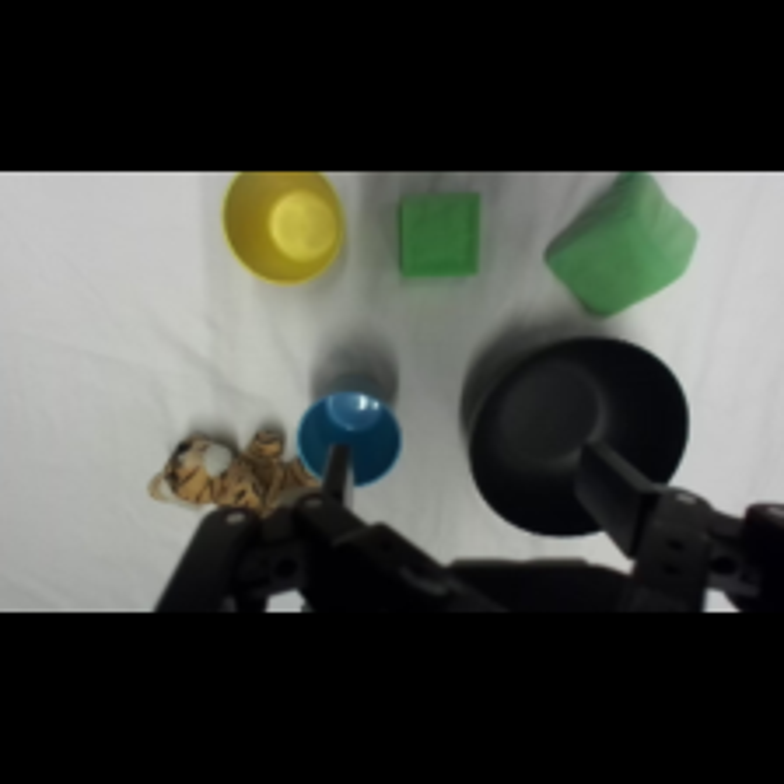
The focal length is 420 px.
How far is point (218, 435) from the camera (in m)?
0.40
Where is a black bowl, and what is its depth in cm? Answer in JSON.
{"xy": [530, 435], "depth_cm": 40.5}
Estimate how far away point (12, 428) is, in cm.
39.8
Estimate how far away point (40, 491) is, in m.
0.42
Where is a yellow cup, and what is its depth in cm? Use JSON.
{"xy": [285, 225], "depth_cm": 34.4}
